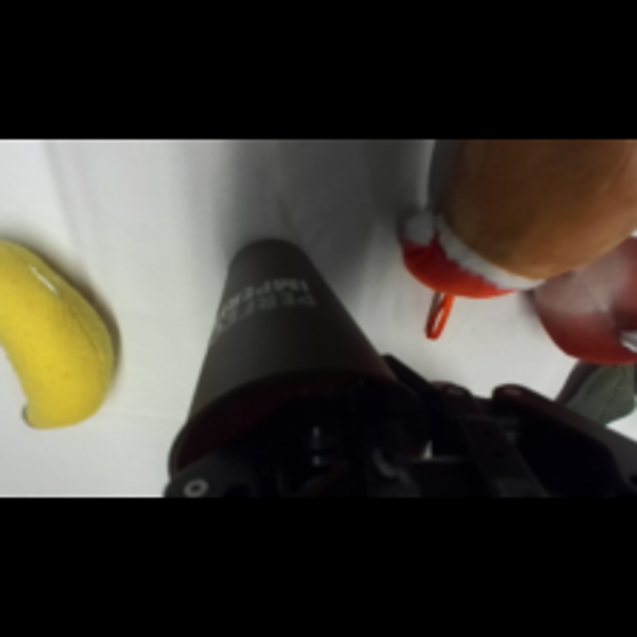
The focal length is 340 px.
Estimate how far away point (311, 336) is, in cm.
10.9
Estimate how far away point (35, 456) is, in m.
0.287
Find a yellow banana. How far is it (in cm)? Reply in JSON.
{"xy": [58, 345], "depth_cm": 19.6}
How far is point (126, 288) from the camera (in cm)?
22.7
